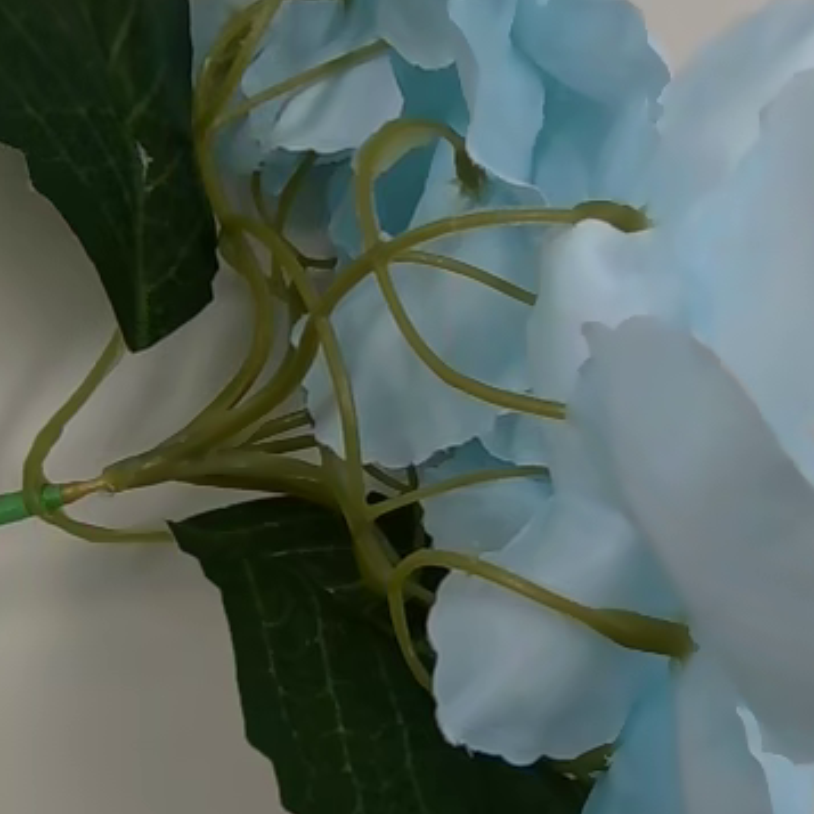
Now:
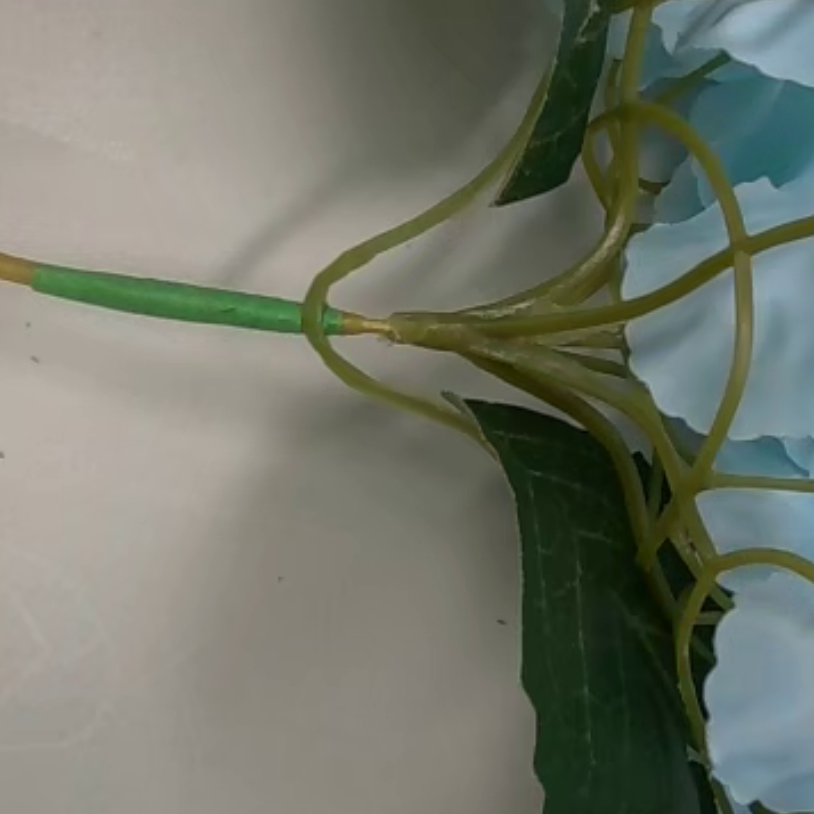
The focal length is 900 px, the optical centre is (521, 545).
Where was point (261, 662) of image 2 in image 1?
[123, 796]
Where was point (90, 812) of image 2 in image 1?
out of view
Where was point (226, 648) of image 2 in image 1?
[88, 795]
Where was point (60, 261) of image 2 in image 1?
out of view
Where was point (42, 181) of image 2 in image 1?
out of view
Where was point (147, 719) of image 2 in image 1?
out of view
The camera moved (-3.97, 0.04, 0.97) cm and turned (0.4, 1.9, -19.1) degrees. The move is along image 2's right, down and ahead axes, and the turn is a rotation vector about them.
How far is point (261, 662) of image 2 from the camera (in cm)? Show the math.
In image 1: (123, 796)
Lens distortion: small
With the camera's turn undone = (123, 796) rotated by (-0.4, -1.9, 19.1) degrees = (24, 655)
Parallax in x = 24 − 261 = -237 px
Pixels from centre = 24 − 521 = -497 px
Depth = (focal length × move right − pixels from centre × move ahead) / parallax = (900 × (-3.97) − (-497) × 0.97) / (-237) = (-3573 − (-482.09)) / (-237) = -3090.91 / (-237) = 13.0 cm
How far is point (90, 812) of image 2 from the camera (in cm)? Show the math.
In image 1: out of view, so can't triangulate
Estimated depth ≈ 12.3 cm
